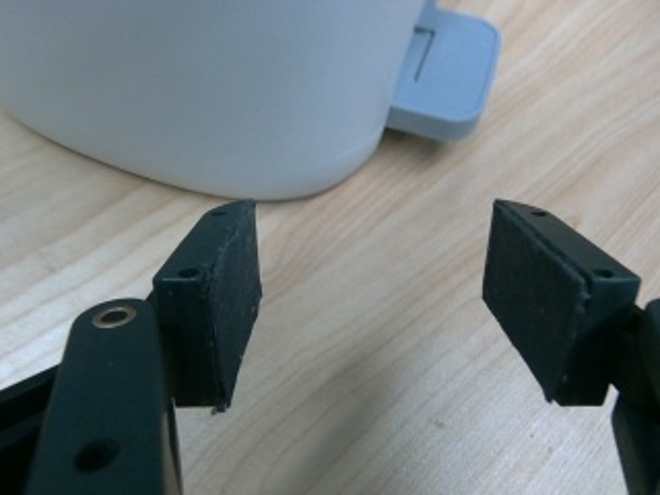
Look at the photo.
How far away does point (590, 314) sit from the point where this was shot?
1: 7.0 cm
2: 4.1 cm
1: 7.0 cm

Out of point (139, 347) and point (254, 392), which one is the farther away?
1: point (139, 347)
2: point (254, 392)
2: point (254, 392)

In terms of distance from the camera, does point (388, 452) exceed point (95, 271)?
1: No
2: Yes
1: No

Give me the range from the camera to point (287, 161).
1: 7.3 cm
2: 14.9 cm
2: 14.9 cm

